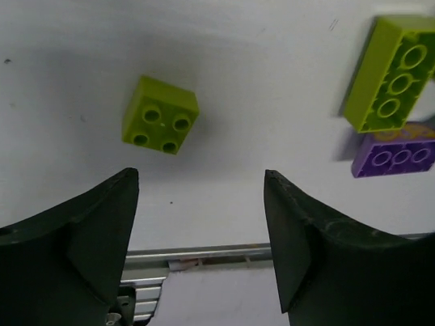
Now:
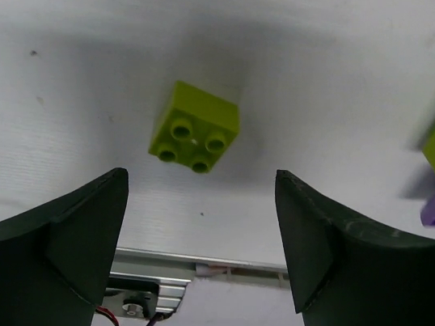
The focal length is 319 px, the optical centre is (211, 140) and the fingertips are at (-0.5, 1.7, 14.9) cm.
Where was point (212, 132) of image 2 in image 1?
[177, 113]
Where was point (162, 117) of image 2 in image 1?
[131, 108]
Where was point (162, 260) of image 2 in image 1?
[136, 263]
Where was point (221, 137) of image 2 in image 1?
[186, 116]
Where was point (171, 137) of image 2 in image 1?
[143, 122]
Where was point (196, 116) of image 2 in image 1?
[162, 101]
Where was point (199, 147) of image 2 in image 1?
[167, 129]
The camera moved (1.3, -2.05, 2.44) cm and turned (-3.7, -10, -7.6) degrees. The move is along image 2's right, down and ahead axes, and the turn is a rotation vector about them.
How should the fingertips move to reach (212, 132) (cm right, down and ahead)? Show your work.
In image 1: (177, 113)
Lens distortion: small
Corrected for the turn = (177, 113) rotated by (3.7, 10, 7.6) degrees = (238, 92)
Disparity in y = 92 - 132 = -40 px
Pixels from centre = 92 - 140 = -48 px
Depth = (focal length * move down - pixels from centre * move ahead) / disparity = (319 * (-2.05) - (-48) * 2.44) / (-40) = (-653.95 - (-117.12)) / (-40) = -536.83 / (-40) = 13.4 cm
Right of the camera = (x - centre x) * depth / focal length = (212 - 211) * 13.4 / 319 = 0.0 cm
Down from the camera = (y - centre y) * depth / focal length = (132 - 140) * 13.4 / 319 = -0.3 cm
From the fingertips = (right, down, depth) - fingertips = (0.0, -0.3, 13.4) - (-0.5, 1.7, 14.9) = (0.5, -2.0, -1.5) cm
Would the fingertips close on that exact spot? no
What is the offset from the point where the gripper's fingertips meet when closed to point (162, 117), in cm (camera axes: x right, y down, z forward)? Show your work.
In image 1: (131, 108)
Lens distortion: small
Corrected for the turn = (131, 108) rotated by (3.7, 10, 7.6) degrees = (194, 82)
Disparity in y = 82 - 117 = -35 px
Pixels from centre = 82 - 140 = -58 px
Depth = (focal length * move down - pixels from centre * move ahead) / disparity = (319 * (-2.05) - (-58) * 2.44) / (-35) = (-653.95 - (-141.52)) / (-35) = -512.43 / (-35) = 14.6 cm
Right of the camera = (x - centre x) * depth / focal length = (162 - 211) * 14.6 / 319 = -2.2 cm
Down from the camera = (y - centre y) * depth / focal length = (117 - 140) * 14.6 / 319 = -1.1 cm
From the fingertips = (right, down, depth) - fingertips = (-2.2, -1.1, 14.6) - (-0.5, 1.7, 14.9) = (-1.7, -2.8, -0.3) cm
Would the fingertips close on that exact spot? no
